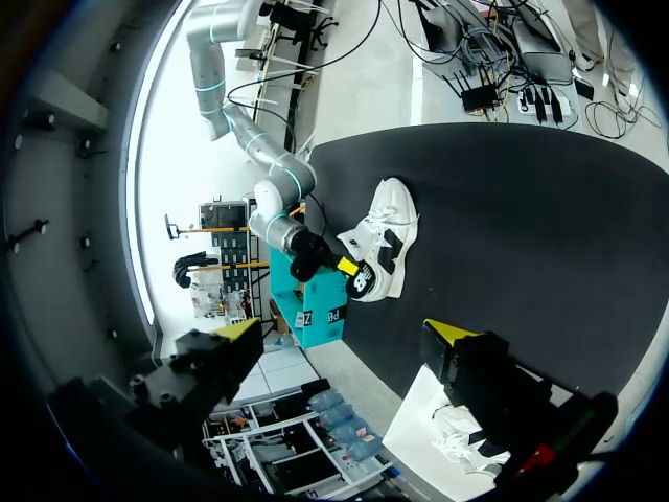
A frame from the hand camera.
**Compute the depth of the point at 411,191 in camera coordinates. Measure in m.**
0.46 m

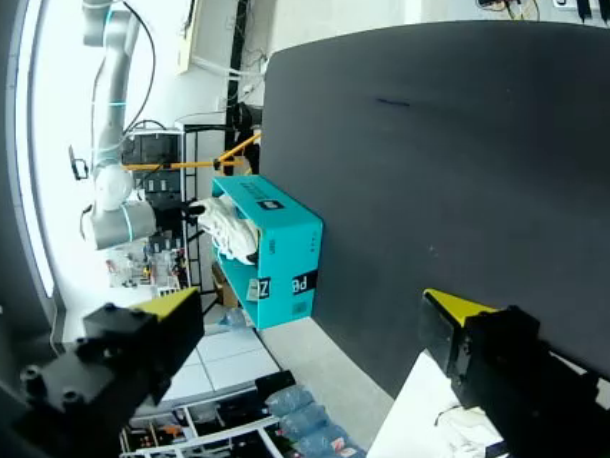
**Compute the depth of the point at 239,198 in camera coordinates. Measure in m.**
0.77 m

